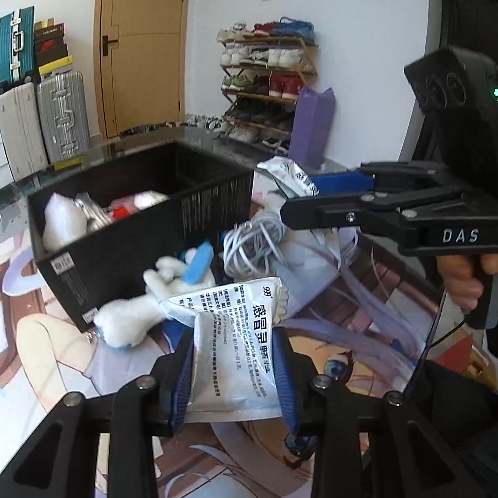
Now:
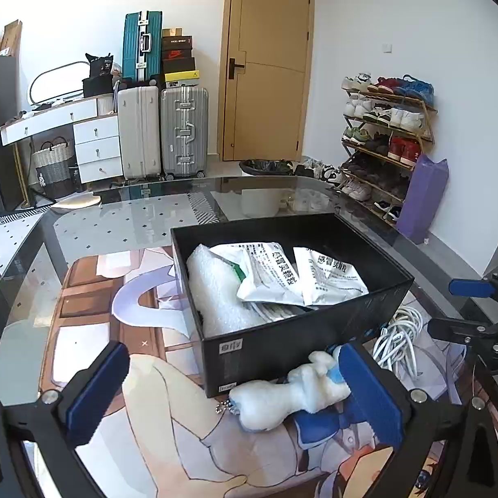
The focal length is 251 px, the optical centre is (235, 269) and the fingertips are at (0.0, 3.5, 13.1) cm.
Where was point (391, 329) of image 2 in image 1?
[245, 224]
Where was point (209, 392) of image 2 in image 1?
[79, 326]
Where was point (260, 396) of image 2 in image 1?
[115, 311]
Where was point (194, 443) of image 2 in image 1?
[78, 378]
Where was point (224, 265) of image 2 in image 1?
[73, 205]
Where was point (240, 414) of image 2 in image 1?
[104, 336]
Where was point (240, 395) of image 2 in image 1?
[99, 317]
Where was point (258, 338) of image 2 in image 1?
[93, 252]
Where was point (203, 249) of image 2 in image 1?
[55, 196]
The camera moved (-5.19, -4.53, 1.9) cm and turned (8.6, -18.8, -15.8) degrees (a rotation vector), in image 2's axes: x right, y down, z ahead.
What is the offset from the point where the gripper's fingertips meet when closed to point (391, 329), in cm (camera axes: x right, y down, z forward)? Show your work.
Same point in image 1: (245, 224)
Lens distortion: too large to triangulate
Estimated depth ~ 17.7 cm
Right of the camera ~ 13.1 cm
Down from the camera ~ 5.0 cm
From the fingertips = (right, down, depth) - fingertips = (13.1, 5.0, 17.7) - (0.0, 3.5, 13.1) = (13.1, 1.5, 4.6) cm
Between the fingers? no
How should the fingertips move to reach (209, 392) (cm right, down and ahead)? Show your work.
Same point in image 1: (79, 326)
Lens distortion: too large to triangulate
Estimated depth ~ 15.7 cm
Right of the camera ~ -1.7 cm
Down from the camera ~ 8.4 cm
From the fingertips = (right, down, depth) - fingertips = (-1.7, 8.4, 15.7) - (0.0, 3.5, 13.1) = (-1.7, 4.9, 2.6) cm
Between the fingers? no
